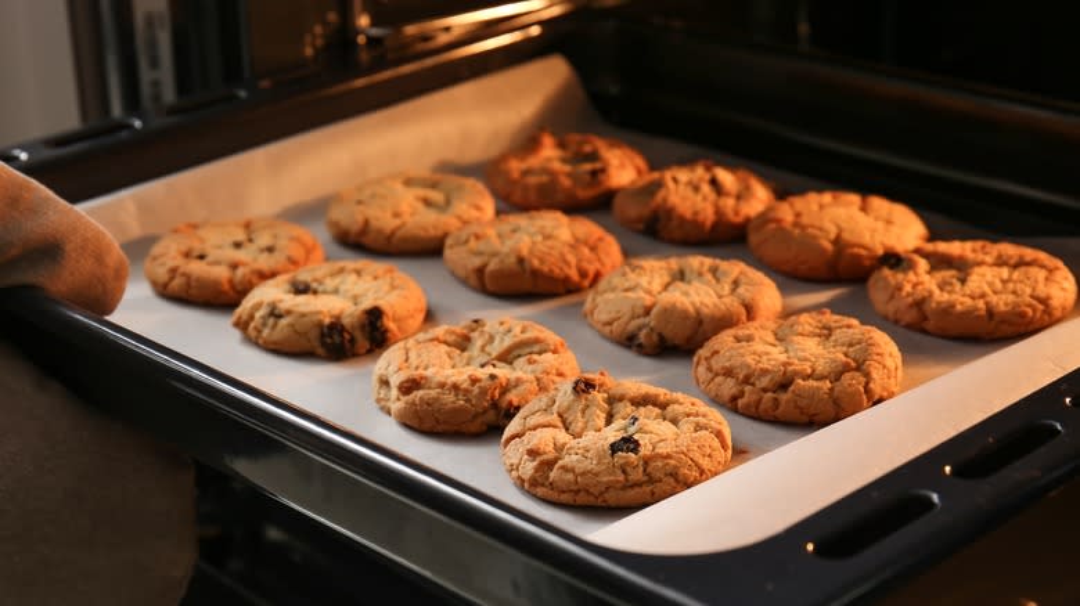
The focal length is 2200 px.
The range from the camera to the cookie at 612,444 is 0.800 m.
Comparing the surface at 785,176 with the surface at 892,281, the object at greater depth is the surface at 785,176.
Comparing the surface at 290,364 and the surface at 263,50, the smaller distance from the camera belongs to the surface at 290,364.
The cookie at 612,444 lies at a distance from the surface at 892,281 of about 0.201 m.
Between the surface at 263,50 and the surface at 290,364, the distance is 0.259 m.
